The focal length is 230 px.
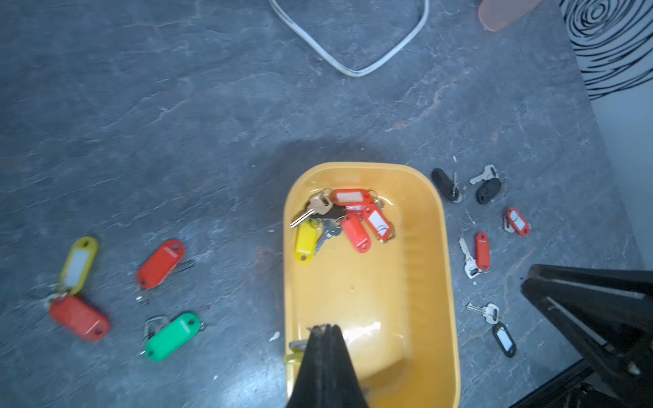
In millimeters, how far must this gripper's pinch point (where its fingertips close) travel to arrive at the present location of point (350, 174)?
163

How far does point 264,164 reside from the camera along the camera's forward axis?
264 mm

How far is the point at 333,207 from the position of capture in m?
0.27

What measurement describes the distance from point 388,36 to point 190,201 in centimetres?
33.7

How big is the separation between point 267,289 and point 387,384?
0.17 meters

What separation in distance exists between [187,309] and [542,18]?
0.71 meters

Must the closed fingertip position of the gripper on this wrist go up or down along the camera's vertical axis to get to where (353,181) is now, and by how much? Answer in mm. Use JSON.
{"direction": "up", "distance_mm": 76}

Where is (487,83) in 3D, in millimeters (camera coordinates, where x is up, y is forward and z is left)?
(186, 368, -263)

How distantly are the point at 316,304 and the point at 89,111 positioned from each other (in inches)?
11.72

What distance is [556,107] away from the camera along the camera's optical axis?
1.322ft

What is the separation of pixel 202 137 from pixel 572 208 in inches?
22.48

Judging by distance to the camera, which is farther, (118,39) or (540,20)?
(540,20)

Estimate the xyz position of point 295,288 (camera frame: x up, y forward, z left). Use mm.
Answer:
(-85, 250, 32)

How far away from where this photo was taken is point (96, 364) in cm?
20.5

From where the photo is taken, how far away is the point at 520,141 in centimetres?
37.1

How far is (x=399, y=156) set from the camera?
1.021ft

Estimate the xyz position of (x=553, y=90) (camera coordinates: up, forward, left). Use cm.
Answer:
(19.4, 40.7, -40.9)

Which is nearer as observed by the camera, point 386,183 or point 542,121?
point 386,183

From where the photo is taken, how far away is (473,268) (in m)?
0.32

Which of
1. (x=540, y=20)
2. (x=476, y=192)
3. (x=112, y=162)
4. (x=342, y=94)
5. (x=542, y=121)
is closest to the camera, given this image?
(x=112, y=162)

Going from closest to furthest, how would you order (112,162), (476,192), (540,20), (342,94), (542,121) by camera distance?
1. (112,162)
2. (342,94)
3. (476,192)
4. (542,121)
5. (540,20)

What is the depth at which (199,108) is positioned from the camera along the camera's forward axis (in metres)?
0.25

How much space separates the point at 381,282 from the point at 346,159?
0.15 m

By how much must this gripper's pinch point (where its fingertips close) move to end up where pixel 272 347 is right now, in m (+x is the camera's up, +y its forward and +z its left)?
(-0.090, 0.147, 0.055)

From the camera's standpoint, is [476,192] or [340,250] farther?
[476,192]

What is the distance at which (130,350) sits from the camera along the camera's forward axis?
0.21 meters

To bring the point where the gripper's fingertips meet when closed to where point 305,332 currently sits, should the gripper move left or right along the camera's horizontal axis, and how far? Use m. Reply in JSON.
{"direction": "left", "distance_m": 0.020}
